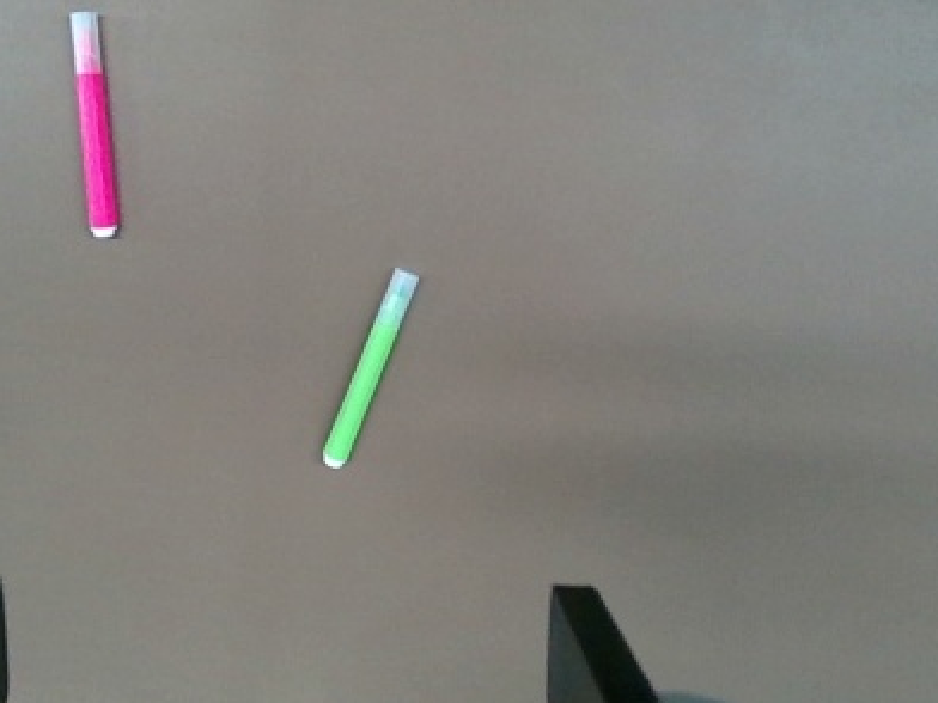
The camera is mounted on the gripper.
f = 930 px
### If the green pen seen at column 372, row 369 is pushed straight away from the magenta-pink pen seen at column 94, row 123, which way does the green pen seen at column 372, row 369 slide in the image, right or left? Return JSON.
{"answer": "right"}

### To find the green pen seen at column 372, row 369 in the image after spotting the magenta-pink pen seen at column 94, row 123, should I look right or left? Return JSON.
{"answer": "right"}

